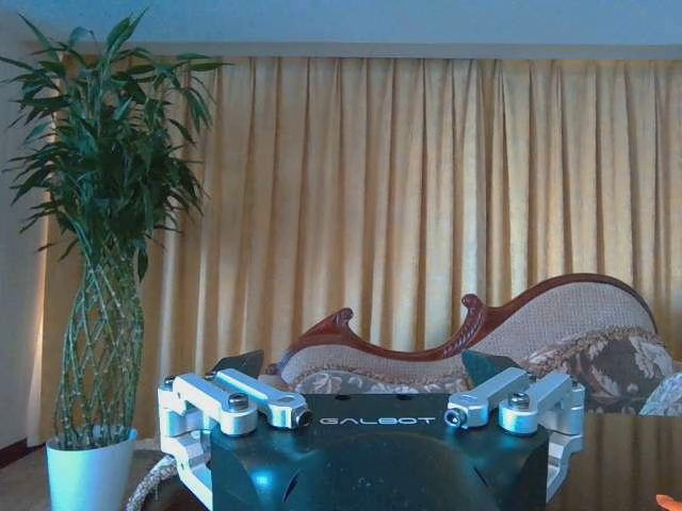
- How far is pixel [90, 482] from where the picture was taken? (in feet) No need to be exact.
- Roughly 5 ft.
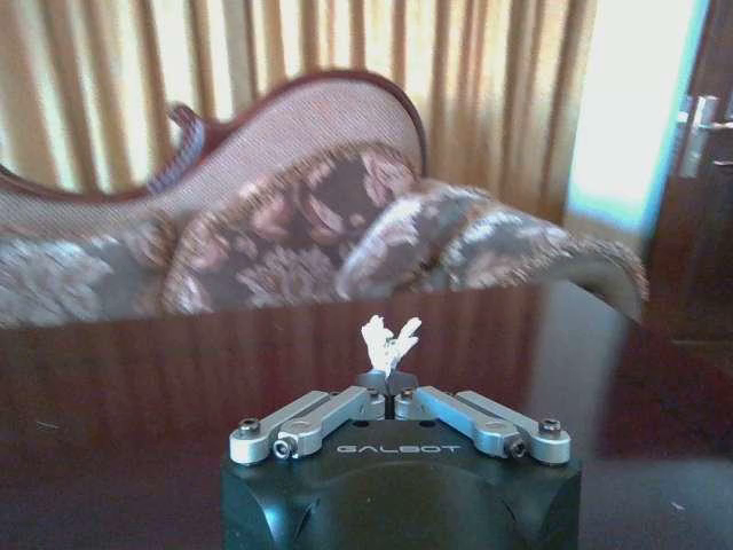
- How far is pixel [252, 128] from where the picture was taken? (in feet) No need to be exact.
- Roughly 5 ft.
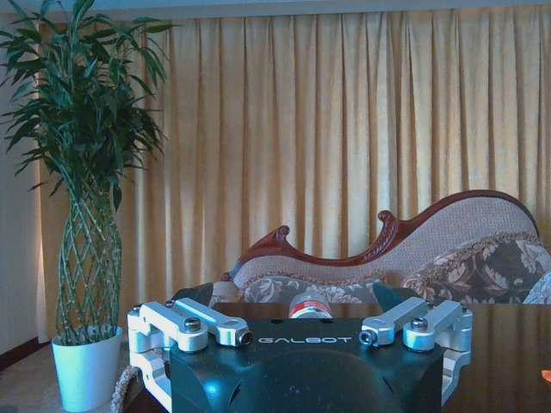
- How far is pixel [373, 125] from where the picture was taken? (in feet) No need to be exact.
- Roughly 8 ft.
